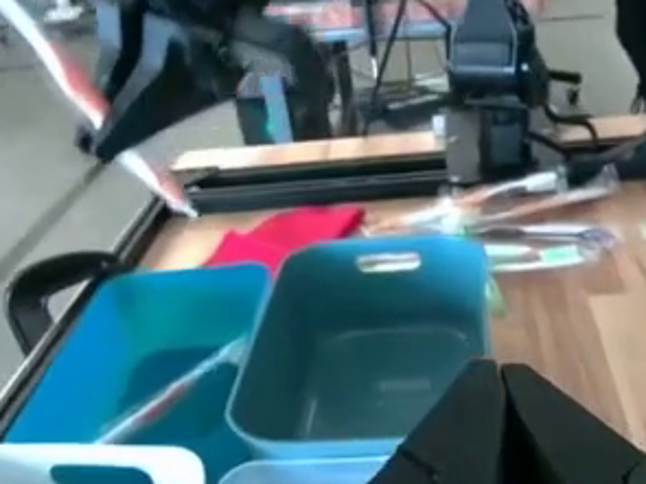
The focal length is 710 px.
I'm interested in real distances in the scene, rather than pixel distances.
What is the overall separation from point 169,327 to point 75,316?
0.324ft

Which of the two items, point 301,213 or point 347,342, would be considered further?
point 301,213

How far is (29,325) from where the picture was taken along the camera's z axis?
0.651 m

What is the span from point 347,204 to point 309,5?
3.704ft

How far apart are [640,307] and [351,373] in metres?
0.240

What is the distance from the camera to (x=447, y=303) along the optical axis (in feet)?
1.806

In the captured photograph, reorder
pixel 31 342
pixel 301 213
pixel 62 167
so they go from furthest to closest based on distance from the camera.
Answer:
1. pixel 62 167
2. pixel 301 213
3. pixel 31 342

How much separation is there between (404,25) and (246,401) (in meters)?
1.512

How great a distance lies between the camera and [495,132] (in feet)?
2.337

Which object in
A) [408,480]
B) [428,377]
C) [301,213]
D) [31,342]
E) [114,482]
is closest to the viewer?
[408,480]

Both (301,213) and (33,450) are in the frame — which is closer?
(33,450)

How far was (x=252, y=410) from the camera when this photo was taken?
0.433 m

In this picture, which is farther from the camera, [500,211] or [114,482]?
[500,211]

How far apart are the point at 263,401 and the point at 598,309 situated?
11.12 inches

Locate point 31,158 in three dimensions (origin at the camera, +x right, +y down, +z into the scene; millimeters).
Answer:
(-1345, -383, 3597)

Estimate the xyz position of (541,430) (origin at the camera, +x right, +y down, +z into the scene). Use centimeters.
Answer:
(2.5, 2.2, 7.8)

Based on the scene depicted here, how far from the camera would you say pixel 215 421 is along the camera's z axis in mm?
514

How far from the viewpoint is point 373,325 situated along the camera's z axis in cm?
57.0

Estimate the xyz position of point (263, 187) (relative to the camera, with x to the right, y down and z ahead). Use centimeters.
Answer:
(-6.2, -5.9, 80.6)

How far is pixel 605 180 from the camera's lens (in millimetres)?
708

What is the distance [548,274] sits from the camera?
60.6 cm

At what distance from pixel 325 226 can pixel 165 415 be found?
0.913ft

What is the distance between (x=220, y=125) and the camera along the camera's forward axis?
11.329ft
